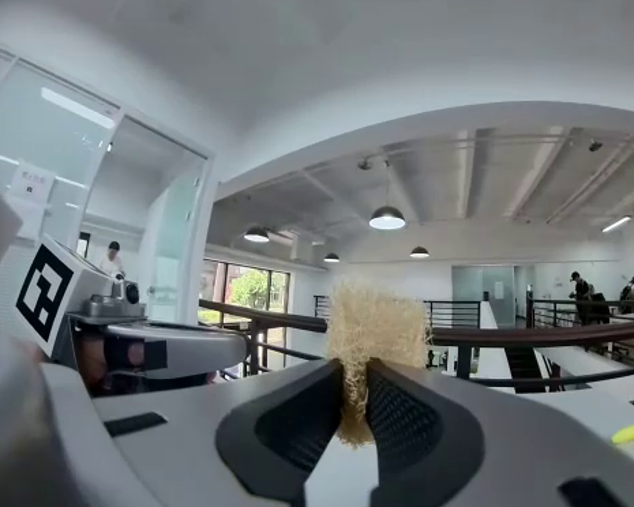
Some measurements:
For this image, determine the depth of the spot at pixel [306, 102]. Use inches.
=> Approximately 67.0 in
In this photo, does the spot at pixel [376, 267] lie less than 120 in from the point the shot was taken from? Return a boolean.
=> False
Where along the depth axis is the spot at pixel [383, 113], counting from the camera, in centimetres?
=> Approximately 116.8 cm
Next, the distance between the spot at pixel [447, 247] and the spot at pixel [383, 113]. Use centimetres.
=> Approximately 544.3 cm
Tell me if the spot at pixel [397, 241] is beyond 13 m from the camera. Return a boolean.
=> False
